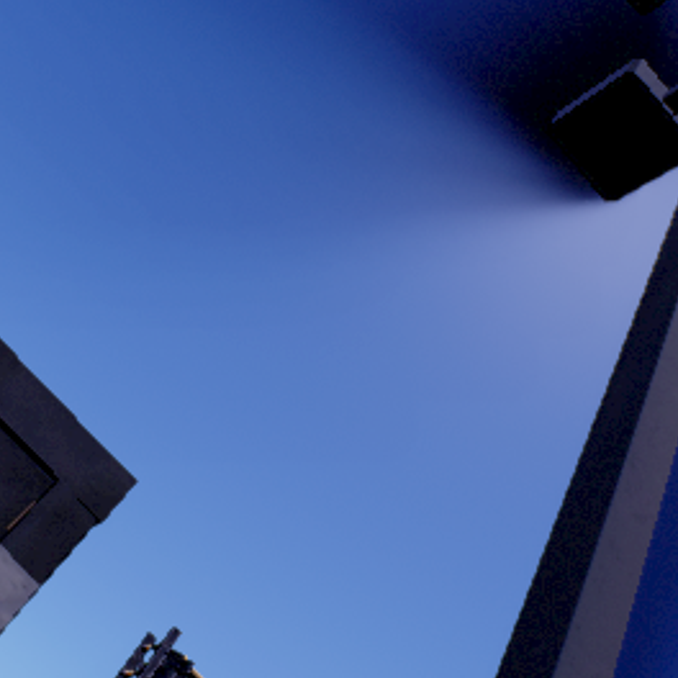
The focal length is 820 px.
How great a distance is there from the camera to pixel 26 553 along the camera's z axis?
481 inches

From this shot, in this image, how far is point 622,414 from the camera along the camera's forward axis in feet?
9.07

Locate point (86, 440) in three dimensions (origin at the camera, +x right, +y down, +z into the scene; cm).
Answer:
(-438, 176, 1353)

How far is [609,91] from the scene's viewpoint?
5637 millimetres

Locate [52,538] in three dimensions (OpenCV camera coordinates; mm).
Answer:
(-4631, 3218, 12582)

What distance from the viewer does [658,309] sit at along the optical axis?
10.5ft

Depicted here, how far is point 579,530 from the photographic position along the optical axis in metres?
2.42

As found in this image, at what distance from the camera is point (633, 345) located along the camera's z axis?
10.2 ft

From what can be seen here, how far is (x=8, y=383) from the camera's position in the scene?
1300cm

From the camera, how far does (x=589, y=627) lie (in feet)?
7.13

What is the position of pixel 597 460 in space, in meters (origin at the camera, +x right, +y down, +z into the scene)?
(0.75, 0.37, 2.64)

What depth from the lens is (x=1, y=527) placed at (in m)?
12.3
